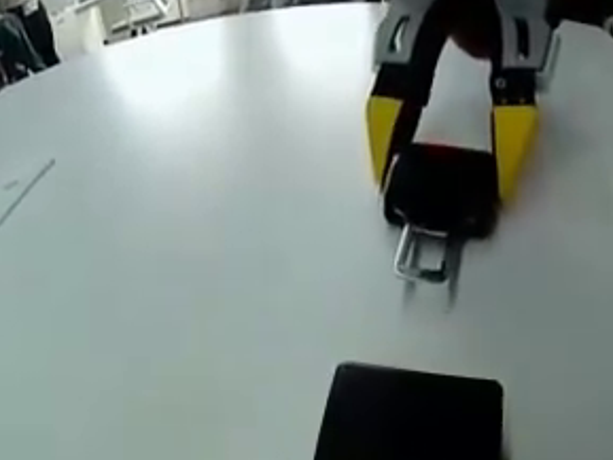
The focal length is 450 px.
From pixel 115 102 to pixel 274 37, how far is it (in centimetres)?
19.8

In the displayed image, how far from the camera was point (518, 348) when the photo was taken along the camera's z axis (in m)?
0.150

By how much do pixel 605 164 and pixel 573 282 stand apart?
0.119m

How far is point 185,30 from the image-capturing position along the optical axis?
0.637 meters

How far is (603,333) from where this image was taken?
148 mm

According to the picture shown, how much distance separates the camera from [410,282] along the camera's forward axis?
183 millimetres

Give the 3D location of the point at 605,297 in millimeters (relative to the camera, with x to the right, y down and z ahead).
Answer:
(128, 24, 161)

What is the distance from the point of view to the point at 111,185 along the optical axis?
0.291 meters

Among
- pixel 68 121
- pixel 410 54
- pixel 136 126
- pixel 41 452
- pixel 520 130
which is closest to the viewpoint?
pixel 41 452

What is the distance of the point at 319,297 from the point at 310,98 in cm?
20.3

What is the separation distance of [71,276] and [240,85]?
23.2 cm

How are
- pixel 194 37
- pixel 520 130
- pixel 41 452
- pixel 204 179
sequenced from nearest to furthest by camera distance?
pixel 41 452 → pixel 520 130 → pixel 204 179 → pixel 194 37

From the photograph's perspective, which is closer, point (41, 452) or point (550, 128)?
point (41, 452)

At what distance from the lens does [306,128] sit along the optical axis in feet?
0.988

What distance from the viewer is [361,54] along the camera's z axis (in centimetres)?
41.3

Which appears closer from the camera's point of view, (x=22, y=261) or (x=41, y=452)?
(x=41, y=452)

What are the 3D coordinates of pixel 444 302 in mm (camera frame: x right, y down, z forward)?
(55, 28, 173)

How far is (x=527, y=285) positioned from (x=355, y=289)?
7.4cm

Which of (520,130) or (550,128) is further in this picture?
(550,128)

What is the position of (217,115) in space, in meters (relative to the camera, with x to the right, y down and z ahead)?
(-0.071, -0.092, 0.343)

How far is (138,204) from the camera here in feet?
0.867

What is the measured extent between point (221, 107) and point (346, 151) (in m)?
0.139

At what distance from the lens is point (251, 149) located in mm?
290
